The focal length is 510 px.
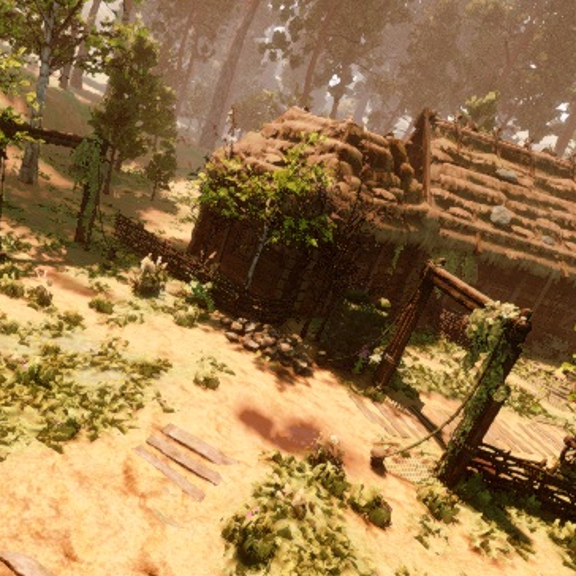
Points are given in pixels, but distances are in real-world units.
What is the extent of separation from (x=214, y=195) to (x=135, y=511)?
9777mm

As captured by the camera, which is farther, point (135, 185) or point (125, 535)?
point (135, 185)

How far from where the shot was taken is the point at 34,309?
1120 cm

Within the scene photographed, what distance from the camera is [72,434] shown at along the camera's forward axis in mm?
7578

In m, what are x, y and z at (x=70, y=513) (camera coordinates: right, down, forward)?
(-2.83, 2.94, 6.08)

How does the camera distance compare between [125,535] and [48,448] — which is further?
[48,448]

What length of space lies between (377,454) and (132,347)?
225 inches

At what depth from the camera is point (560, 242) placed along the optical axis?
2374 centimetres

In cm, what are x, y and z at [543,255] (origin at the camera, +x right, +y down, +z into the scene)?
(1024, -124, 2296)

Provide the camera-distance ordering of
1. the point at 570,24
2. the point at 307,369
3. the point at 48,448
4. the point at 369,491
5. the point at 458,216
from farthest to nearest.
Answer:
1. the point at 570,24
2. the point at 458,216
3. the point at 307,369
4. the point at 369,491
5. the point at 48,448

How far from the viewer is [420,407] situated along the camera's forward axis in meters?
13.9

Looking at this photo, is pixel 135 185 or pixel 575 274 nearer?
pixel 575 274

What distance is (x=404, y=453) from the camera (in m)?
11.2

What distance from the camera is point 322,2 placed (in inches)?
2035

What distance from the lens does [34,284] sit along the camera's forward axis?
41.6ft

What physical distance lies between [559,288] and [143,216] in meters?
19.2

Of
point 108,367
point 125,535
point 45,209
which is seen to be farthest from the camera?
point 45,209

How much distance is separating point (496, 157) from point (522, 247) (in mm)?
4386

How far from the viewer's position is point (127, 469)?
744 centimetres

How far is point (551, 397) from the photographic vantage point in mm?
18183

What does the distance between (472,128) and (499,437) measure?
1541cm

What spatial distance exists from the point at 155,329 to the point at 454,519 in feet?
25.2

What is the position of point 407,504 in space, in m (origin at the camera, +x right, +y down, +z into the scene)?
(2.12, 4.01, 9.64)
